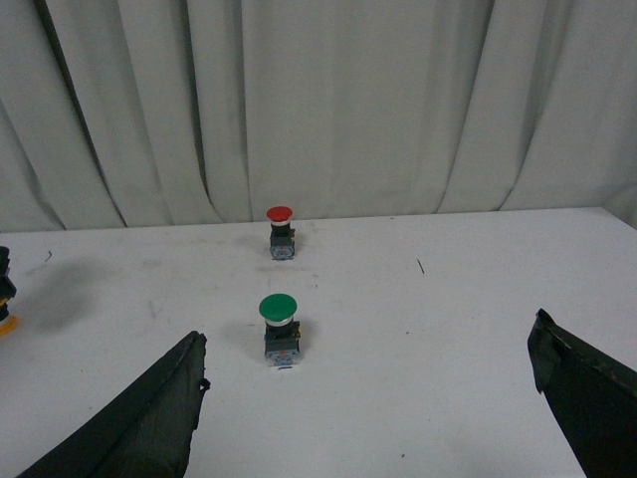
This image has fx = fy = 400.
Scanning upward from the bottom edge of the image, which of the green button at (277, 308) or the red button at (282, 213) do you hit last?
the red button
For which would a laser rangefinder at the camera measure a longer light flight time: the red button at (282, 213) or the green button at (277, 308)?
the red button
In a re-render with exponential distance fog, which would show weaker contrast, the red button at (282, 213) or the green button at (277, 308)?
the red button
